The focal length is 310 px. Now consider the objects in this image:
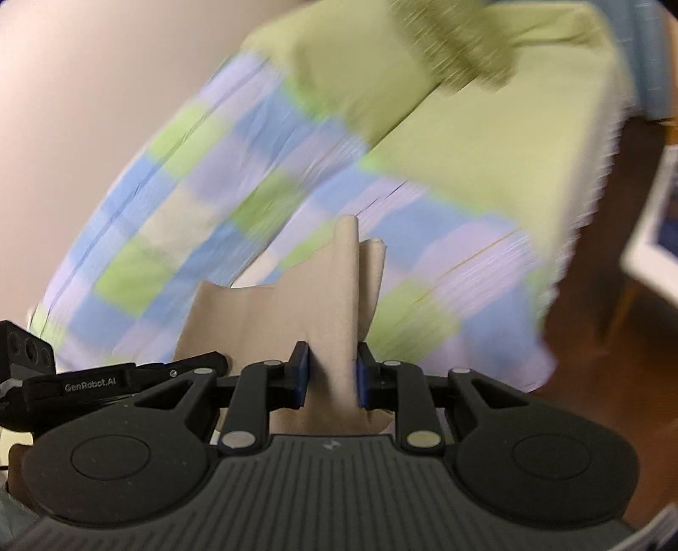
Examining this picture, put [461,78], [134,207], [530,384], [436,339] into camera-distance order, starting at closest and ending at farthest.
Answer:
[436,339], [530,384], [134,207], [461,78]

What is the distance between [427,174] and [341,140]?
239 millimetres

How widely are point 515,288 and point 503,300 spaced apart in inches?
1.26

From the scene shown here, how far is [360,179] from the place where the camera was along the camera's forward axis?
768 mm

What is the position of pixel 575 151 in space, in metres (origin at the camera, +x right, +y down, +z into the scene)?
(0.545, -0.271, 0.502)

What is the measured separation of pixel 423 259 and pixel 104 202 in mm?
744

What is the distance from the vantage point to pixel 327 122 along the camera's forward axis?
2.404 ft

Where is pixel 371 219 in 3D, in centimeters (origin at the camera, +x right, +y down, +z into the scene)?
(8.5, -11.3, 65.1)

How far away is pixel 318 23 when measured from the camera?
650mm

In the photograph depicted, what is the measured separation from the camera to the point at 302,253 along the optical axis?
724 mm

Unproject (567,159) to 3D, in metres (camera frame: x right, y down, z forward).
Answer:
(0.517, -0.249, 0.508)

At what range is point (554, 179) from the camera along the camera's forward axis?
20.08 inches

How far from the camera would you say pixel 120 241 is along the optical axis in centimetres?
62.4

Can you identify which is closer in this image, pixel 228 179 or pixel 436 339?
pixel 436 339

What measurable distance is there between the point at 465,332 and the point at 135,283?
724 mm

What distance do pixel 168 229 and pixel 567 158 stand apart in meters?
0.931

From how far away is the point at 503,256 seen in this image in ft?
1.438

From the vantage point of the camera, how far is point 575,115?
0.535m

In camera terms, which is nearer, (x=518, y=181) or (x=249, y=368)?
(x=249, y=368)

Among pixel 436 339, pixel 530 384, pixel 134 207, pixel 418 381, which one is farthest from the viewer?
pixel 134 207

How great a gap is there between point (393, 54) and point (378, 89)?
134 millimetres

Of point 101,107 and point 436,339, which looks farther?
point 101,107

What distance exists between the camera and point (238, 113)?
25.42 inches
